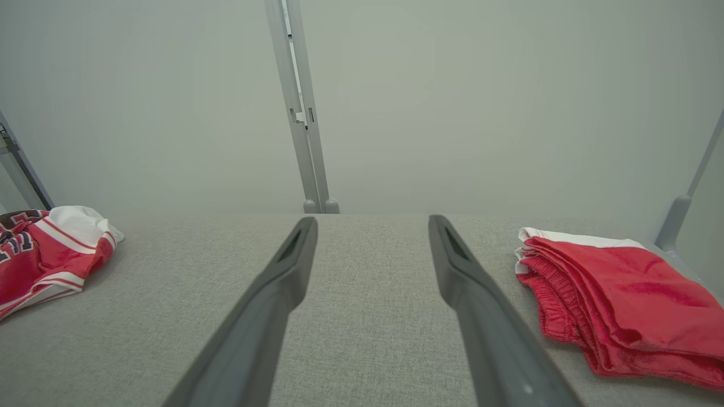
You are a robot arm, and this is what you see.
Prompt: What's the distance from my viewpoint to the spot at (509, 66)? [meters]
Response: 0.610 meters.

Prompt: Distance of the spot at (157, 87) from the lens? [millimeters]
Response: 749 millimeters.

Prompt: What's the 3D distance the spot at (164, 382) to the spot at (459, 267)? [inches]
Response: 10.8 inches.

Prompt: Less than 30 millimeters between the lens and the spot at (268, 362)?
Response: No.

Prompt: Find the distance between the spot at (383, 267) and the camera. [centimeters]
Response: 33.5 centimeters.

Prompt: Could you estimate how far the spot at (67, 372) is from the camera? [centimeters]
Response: 24.1 centimeters.

